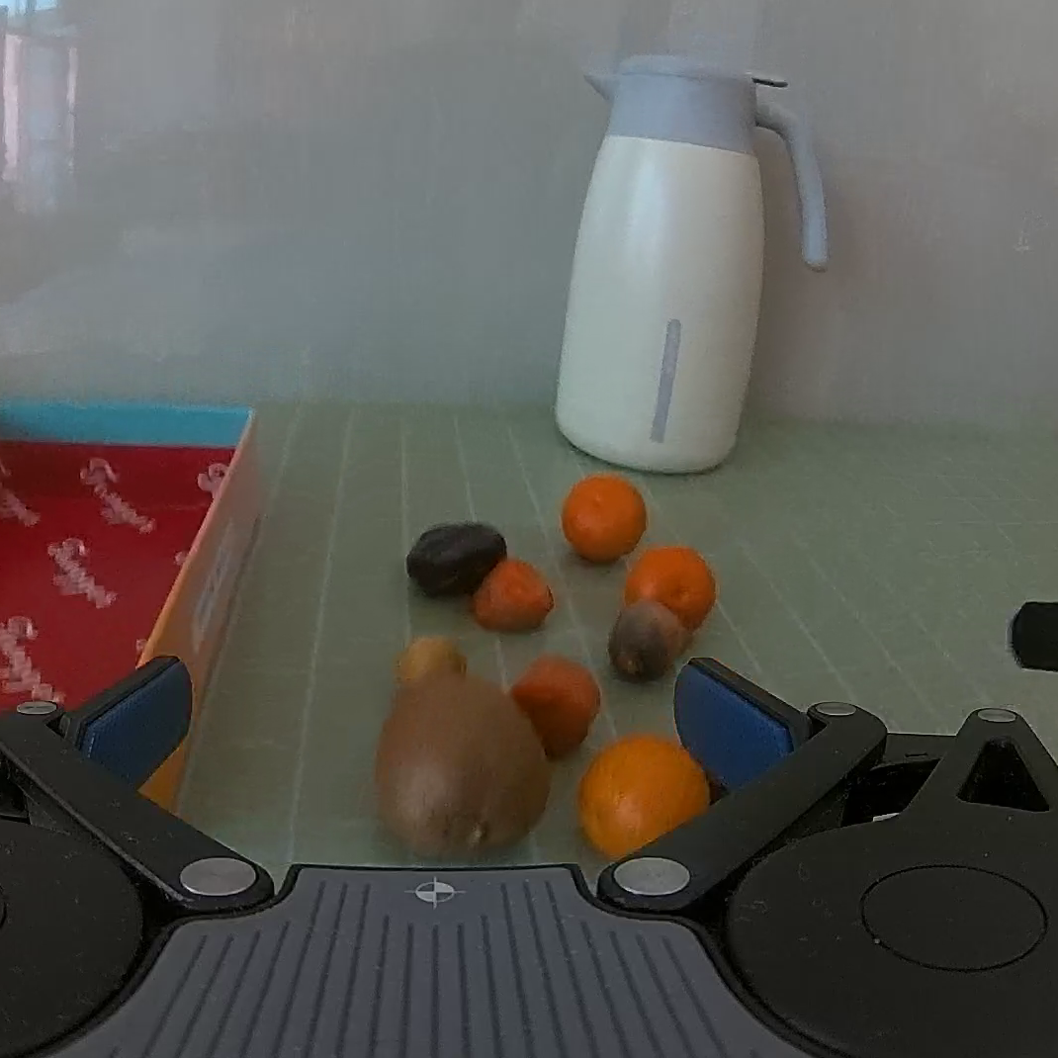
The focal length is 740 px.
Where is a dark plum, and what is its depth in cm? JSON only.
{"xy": [454, 557], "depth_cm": 31.9}
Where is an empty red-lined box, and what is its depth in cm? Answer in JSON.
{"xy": [22, 574], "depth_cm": 31.5}
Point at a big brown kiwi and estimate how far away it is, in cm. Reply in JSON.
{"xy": [462, 777], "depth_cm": 18.7}
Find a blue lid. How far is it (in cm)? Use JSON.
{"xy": [680, 106], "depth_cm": 39.0}
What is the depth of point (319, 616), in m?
0.32
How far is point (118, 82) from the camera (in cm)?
47.1
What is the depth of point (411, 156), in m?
0.51
